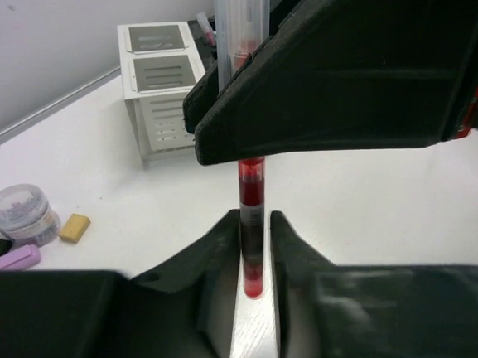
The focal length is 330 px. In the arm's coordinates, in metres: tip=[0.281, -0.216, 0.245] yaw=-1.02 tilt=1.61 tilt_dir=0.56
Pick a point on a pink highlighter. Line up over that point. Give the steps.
Pink highlighter: at (22, 258)
Spot straight below the gripper: (254, 216)
Error right in the image: about -0.260 m
Error up in the image: about 0.089 m (as if seen from straight overhead; perspective puts the point's pixel below the landing spot)
Image right, in the arm's axes = (cos(yaw), sin(yaw)) = (cos(-1.02), sin(-1.02)) = (0.523, -0.852)
Image up, in the arm's axes = (-sin(yaw), cos(yaw)) = (0.852, 0.523)
Move = error right * image right + error up * image up = -0.260 * (0.523, -0.852) + 0.089 * (0.852, 0.523) = (-0.060, 0.268) m
New position = tip + move = (0.281, -0.216) + (-0.060, 0.268) = (0.221, 0.052) m
Length of the move = sqrt((-0.060)^2 + 0.268^2) = 0.275 m
Lined up before the move (within 0.02 m)? 0.275 >= 0.02, so no
